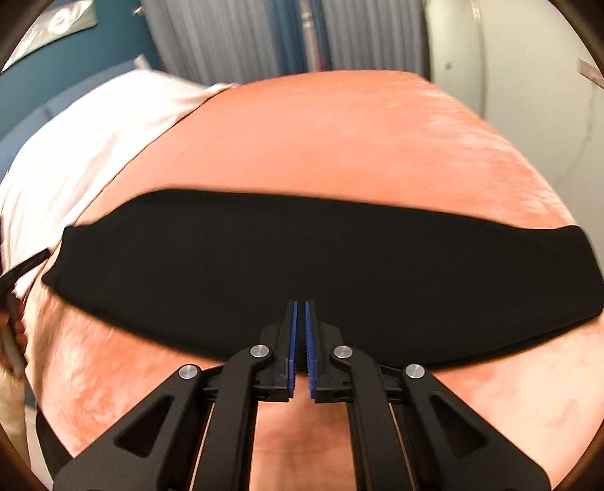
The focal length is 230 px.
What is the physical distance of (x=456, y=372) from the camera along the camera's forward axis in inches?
4.81

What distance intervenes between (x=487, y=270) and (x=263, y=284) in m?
0.204

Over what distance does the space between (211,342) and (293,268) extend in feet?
0.310

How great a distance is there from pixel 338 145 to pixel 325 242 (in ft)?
0.738

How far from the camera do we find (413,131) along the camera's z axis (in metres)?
0.368

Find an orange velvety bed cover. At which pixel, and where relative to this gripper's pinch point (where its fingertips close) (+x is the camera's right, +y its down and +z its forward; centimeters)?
[340, 144], offset (6.6, -20.9, 23.0)

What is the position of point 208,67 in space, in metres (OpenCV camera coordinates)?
(-0.856, -1.673, 1.553)

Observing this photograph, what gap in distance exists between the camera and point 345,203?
0.241 meters

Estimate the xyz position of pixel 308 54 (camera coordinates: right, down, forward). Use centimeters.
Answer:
(7.2, -155.5, 139.8)

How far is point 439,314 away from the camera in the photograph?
0.490 feet

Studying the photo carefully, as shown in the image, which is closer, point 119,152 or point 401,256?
point 401,256

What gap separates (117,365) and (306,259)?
0.229m

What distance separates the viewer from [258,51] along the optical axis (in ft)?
4.704

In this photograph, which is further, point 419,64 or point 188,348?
point 419,64

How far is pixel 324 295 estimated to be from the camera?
7.05 inches

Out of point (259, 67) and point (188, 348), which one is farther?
point (259, 67)

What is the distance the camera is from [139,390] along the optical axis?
145 mm

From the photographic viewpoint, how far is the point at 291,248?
8.41 inches
